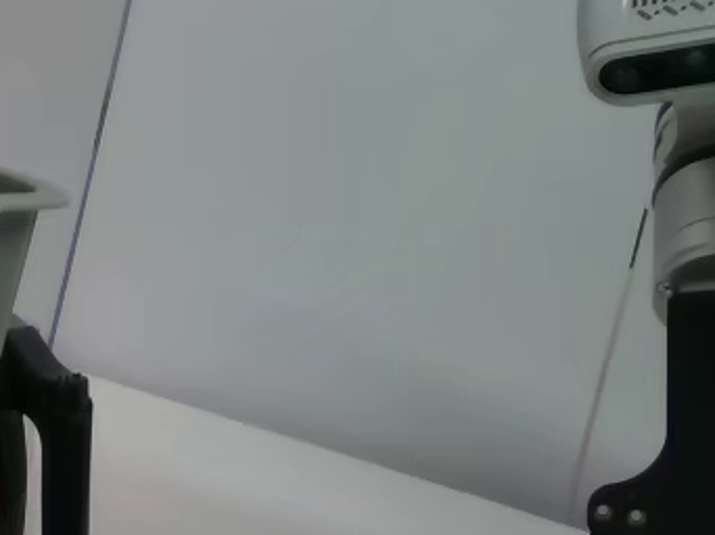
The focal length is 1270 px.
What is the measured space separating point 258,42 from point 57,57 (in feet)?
0.459

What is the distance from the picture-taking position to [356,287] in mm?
897

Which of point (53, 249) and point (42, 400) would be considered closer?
point (42, 400)

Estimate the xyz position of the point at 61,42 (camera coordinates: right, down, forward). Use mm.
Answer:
(-198, -151, 850)

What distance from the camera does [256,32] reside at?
896mm

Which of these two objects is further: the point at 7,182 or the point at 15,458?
the point at 15,458

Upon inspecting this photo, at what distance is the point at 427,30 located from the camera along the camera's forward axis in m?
0.871

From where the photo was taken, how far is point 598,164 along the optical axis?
2.811 feet

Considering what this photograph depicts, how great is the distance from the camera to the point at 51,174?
0.887 m

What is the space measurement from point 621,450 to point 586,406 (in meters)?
0.037

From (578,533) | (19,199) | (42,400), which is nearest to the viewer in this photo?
(19,199)

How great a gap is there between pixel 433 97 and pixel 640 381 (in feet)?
0.783

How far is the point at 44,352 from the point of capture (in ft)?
1.643

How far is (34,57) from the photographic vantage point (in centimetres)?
82.4

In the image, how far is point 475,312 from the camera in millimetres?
882

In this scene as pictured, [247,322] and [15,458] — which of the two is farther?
[247,322]

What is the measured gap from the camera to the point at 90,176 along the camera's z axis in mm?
929

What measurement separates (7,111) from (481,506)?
1.309ft

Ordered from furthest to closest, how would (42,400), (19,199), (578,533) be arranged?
(578,533) > (42,400) > (19,199)

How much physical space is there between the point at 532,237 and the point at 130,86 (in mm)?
309

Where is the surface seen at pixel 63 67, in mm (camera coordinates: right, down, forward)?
(-200, -136, 862)

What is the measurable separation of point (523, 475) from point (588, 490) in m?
0.044

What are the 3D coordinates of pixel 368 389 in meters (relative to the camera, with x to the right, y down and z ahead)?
(0.008, 0.086, 0.902)
